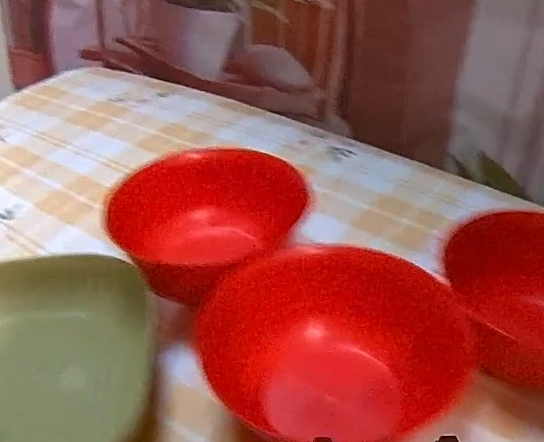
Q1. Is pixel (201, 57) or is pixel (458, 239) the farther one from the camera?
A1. Between pixel (201, 57) and pixel (458, 239), the object deeper in the scene is pixel (201, 57).

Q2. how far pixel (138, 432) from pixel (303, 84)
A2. Between pixel (138, 432) and pixel (303, 84), the distance is 434 mm.

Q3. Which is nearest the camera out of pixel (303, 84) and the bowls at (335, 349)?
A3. Comparing how far pixel (303, 84) and the bowls at (335, 349) are from the camera, the nearer is the bowls at (335, 349).

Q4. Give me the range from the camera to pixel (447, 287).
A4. From the lens, pixel (447, 287) is about 267 mm away.

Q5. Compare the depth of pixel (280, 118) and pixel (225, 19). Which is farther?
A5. When pixel (280, 118) and pixel (225, 19) are compared by camera distance, the farther is pixel (225, 19).

